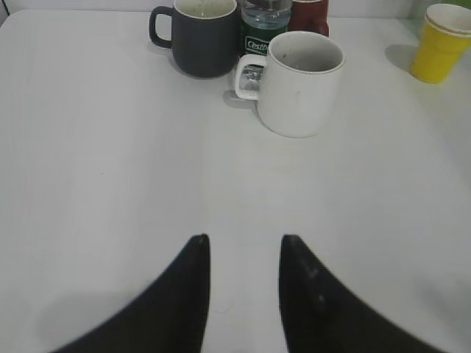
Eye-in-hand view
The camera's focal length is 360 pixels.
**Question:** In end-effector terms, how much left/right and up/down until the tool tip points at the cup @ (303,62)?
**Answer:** right: 7.6 cm and up: 3.0 cm

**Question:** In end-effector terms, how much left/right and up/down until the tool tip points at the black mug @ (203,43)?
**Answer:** left: 4.4 cm and up: 5.1 cm

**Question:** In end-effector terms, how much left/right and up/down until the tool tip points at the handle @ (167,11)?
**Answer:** left: 9.2 cm and up: 8.8 cm

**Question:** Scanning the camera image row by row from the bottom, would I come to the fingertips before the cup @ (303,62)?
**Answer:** yes

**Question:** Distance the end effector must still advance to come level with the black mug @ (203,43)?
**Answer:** 36.6 cm

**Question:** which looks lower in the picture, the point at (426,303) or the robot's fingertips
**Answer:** the point at (426,303)

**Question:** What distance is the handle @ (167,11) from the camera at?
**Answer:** 46.5 cm

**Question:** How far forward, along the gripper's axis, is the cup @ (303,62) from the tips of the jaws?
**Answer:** 34.3 cm

